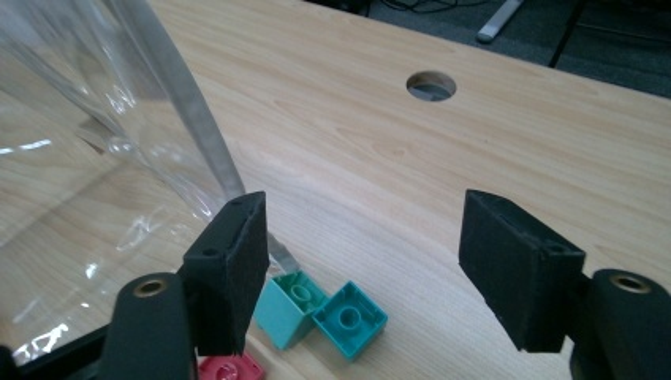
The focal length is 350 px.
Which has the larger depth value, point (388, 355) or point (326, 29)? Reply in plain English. In this photo, of point (388, 355) and point (326, 29), the more distant one is point (326, 29).
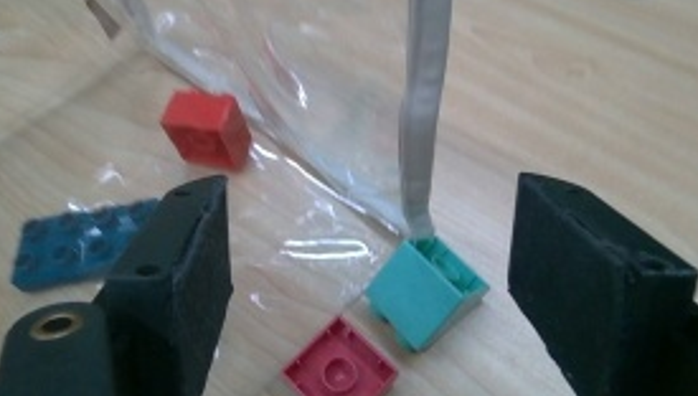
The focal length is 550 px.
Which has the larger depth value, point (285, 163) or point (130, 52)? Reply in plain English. In this photo, of point (285, 163) and point (130, 52), the more distant one is point (130, 52).
